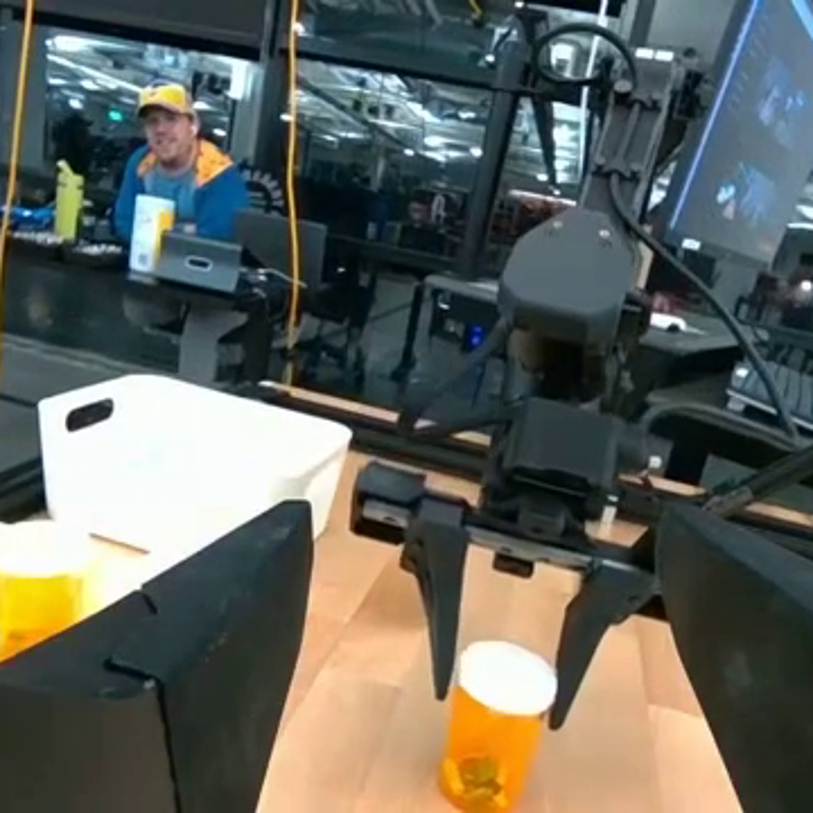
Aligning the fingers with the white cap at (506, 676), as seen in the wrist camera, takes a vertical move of 17.4 centimetres down.
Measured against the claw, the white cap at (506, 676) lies right.
